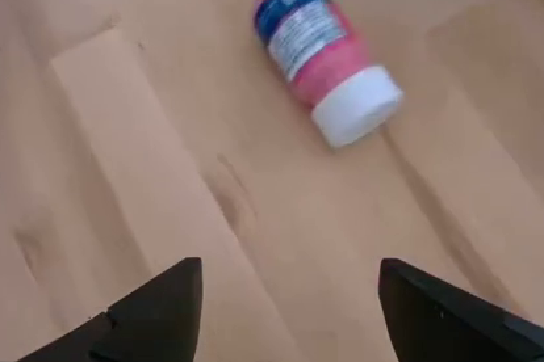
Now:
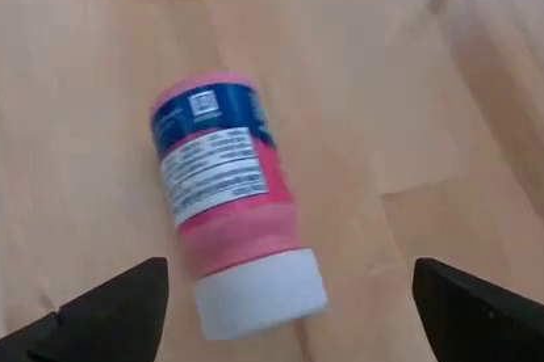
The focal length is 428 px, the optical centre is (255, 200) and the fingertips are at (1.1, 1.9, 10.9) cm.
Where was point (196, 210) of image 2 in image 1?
[302, 62]
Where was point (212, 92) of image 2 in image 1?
out of view
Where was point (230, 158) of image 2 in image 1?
[316, 20]
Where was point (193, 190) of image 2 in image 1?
[298, 50]
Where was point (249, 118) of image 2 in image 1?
out of view
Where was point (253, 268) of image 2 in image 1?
[347, 84]
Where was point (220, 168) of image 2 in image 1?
[311, 29]
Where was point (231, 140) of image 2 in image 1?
[315, 9]
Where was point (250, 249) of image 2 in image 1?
[342, 74]
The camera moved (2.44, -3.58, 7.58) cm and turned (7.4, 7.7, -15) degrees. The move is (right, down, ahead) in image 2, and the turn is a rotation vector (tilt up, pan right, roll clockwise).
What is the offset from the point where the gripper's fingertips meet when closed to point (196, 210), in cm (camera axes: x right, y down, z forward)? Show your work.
In image 1: (302, 62)
Lens distortion: small
With the camera's turn undone = (302, 62) rotated by (-7.4, -7.7, 15) degrees = (270, 130)
Shift in y = 130 - 210 = -80 px
Pixels from centre = 130 - 200 = -70 px
Depth = (focal length * move down - pixels from centre * move ahead) / shift = (428 * (-3.58) - (-70) * 7.58) / (-80) = (-1532.24 - (-530.6)) / (-80) = -1001.64 / (-80) = 12.5 cm
Right of the camera = (x - centre x) * depth / focal length = (196 - 255) * 12.5 / 428 = -1.7 cm
Down from the camera = (y - centre y) * depth / focal length = (210 - 200) * 12.5 / 428 = 0.3 cm
From the fingertips = (right, down, depth) - fingertips = (-1.7, 0.3, 12.5) - (1.1, 1.9, 10.9) = (-2.8, -1.6, 1.6) cm
Between the fingers? no
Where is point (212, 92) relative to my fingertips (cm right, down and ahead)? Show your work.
In image 1: out of view, so can't triangulate
Depth by eye ~ 12.8 cm
Right of the camera = (x - centre x) * depth / focal length = (212 - 255) * 12.8 / 428 = -1.3 cm
Down from the camera = (y - centre y) * depth / focal length = (92 - 200) * 12.8 / 428 = -3.2 cm
From the fingertips = (right, down, depth) - fingertips = (-1.3, -3.2, 12.8) - (1.1, 1.9, 10.9) = (-2.4, -5.1, 1.9) cm
Between the fingers? no
